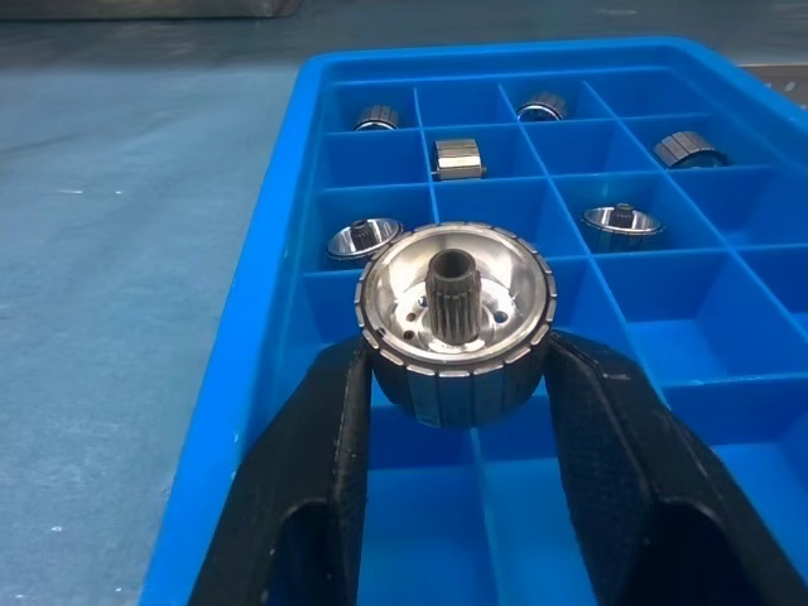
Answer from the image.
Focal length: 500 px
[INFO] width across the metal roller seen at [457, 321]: 3.6 cm
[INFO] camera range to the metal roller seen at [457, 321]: 9.2 cm
